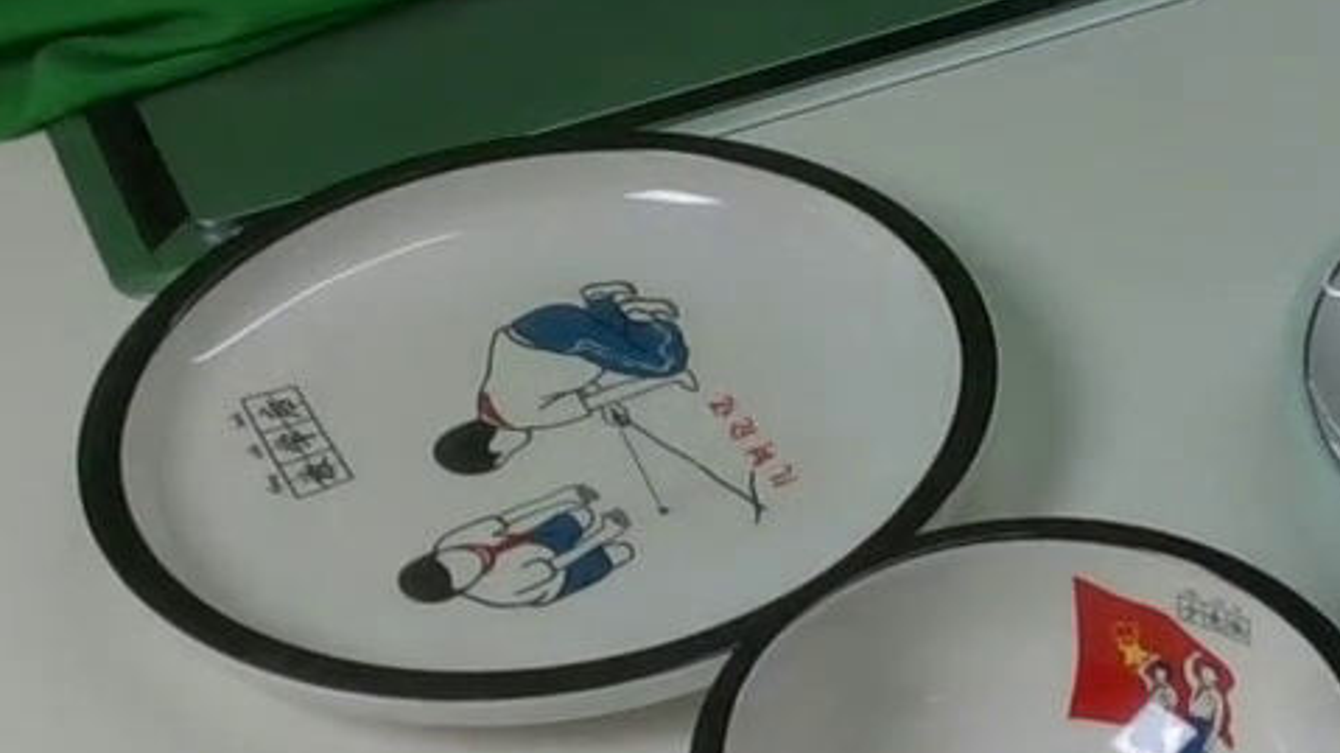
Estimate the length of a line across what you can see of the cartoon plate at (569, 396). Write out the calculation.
Actual size ≈ 19.0 cm
Edges: (78, 455), (989, 410)
Size in pixels = √((989 − 78)² + (455 − 410)²) = 912 px
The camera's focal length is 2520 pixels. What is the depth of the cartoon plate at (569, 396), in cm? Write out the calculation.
Distance from the camera = focal length × actual size / size in pixels = 2520 × 19.0 / 912 = 52.5 cm
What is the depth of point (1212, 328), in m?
0.584
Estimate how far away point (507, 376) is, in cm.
56.6
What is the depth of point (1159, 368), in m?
0.574
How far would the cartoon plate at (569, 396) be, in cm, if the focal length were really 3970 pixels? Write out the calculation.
Distance from the camera = focal length × actual size / size in pixels = 3970 × 19.0 / 912 = 82.7 cm
